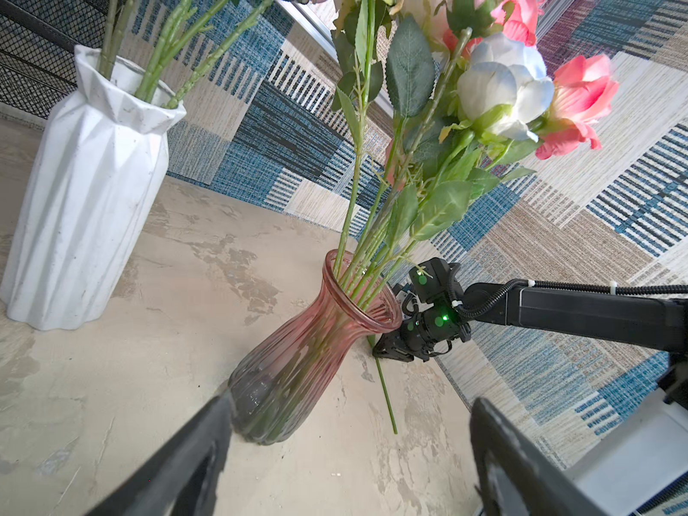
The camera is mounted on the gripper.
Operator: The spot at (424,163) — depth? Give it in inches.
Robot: 9.6 inches, roughly.
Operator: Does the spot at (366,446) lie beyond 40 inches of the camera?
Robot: no
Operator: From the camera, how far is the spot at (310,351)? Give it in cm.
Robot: About 29.7 centimetres from the camera.
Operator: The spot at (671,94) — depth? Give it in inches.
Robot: Depth: 22.8 inches.
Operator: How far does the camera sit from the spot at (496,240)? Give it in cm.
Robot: Around 78.1 centimetres.
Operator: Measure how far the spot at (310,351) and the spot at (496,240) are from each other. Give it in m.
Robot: I'd say 0.677 metres.
